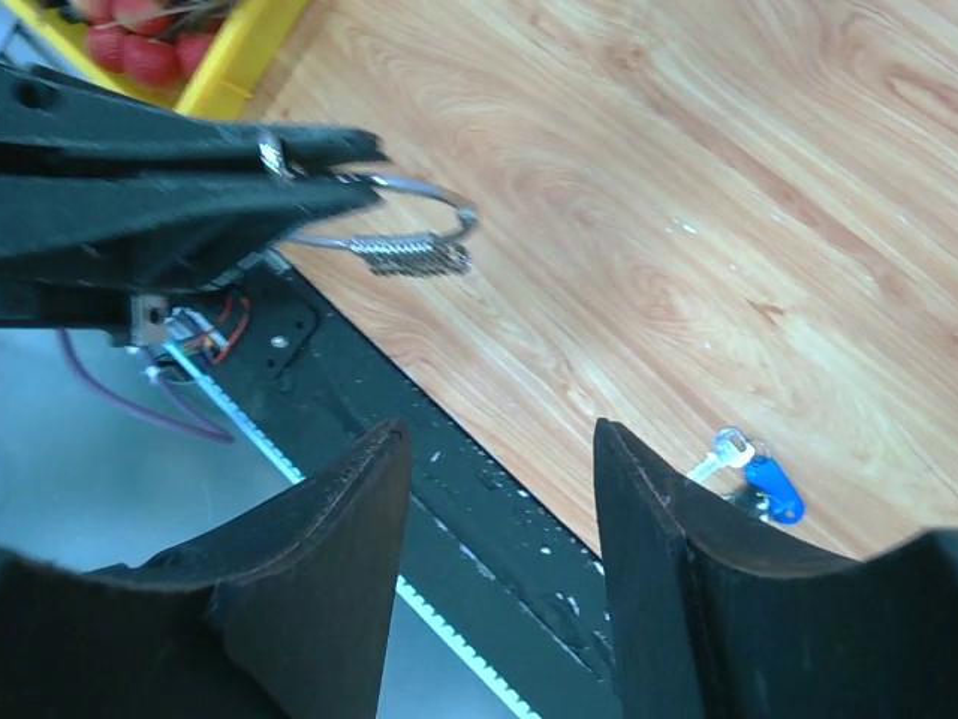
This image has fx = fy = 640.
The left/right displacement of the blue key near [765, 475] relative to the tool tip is 17.9 cm right.
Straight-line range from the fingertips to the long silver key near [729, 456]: 32.4 cm.
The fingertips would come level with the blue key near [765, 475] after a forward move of 12.8 cm.
